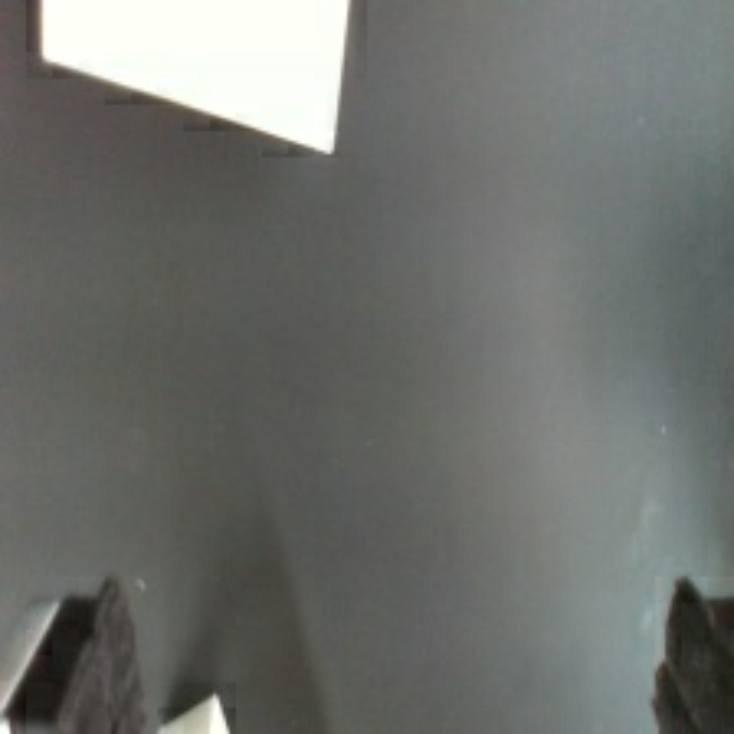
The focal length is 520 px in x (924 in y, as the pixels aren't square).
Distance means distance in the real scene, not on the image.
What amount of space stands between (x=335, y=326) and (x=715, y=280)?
12.5 centimetres

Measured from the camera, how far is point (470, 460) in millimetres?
172

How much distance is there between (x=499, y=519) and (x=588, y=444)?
33 mm

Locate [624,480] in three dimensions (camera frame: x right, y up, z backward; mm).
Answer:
(88, -23, -182)

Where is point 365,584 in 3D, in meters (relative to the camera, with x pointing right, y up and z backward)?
(-0.002, -0.043, -0.177)

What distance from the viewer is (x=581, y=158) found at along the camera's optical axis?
15.6cm

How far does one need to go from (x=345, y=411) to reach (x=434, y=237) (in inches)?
1.61

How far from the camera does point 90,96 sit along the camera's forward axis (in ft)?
0.44

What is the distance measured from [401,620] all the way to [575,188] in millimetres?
99

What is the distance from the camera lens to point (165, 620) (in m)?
0.17

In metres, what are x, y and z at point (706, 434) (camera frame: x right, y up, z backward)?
(0.118, -0.014, -0.183)

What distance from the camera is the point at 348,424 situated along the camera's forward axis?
16.3 cm

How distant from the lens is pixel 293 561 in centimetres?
17.1

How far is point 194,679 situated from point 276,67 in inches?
4.84

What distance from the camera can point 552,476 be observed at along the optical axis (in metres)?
0.18

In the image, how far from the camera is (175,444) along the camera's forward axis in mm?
157

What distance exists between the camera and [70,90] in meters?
0.13

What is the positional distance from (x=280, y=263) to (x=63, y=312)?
6.0cm
